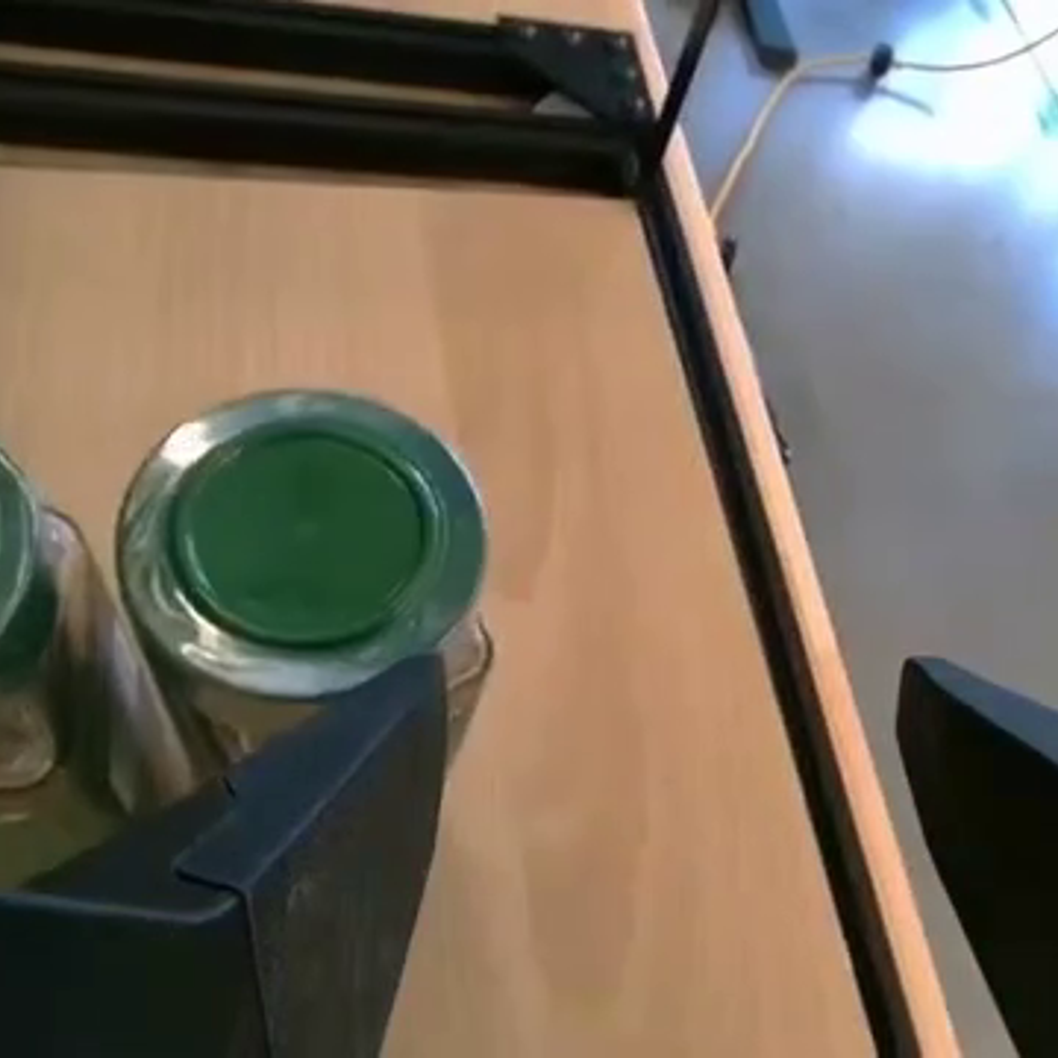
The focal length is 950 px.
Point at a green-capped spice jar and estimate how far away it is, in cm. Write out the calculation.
Location: (298, 515)
Edge pixels: (122, 584), (482, 561)
Span in the image = √((482 - 122)² + (584 - 561)²) = 361 px
True span ≈ 4.2 cm
Depth = focal length × true span / span in the image = 950 × 4.2 / 361 = 11.1 cm
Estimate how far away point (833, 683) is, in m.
0.28
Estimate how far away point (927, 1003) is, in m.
0.24
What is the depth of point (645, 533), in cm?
25.5
